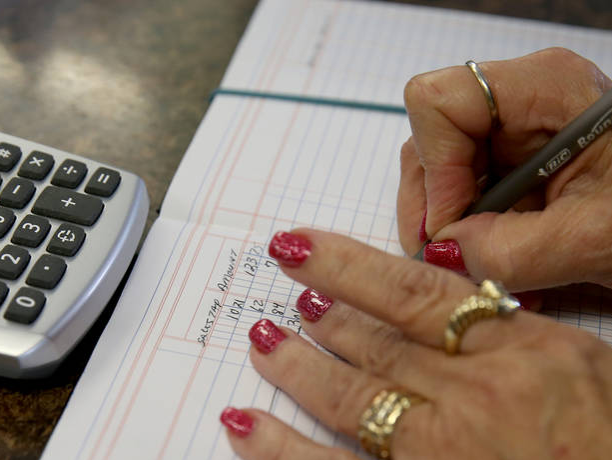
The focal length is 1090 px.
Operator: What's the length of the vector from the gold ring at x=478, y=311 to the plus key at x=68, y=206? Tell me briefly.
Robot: Roughly 5.1 inches in a straight line.
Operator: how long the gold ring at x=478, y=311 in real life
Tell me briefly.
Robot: Around 0.8 inches long.
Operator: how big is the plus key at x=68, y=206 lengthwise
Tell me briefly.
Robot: Somewhere around 0.8 inches.
